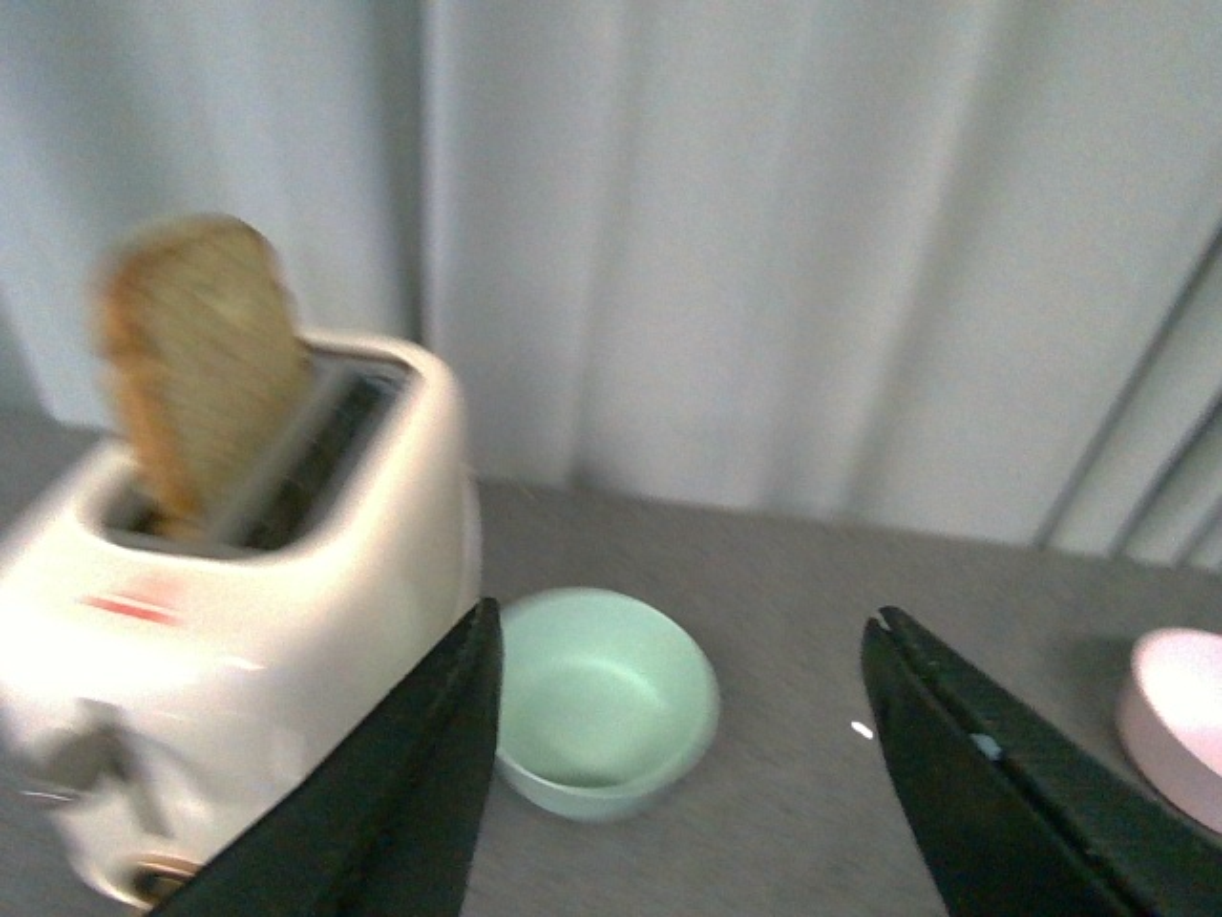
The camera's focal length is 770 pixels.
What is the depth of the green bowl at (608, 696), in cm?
41.4
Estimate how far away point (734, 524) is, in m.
0.582
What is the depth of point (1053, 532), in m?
0.579
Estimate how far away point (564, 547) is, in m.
0.533
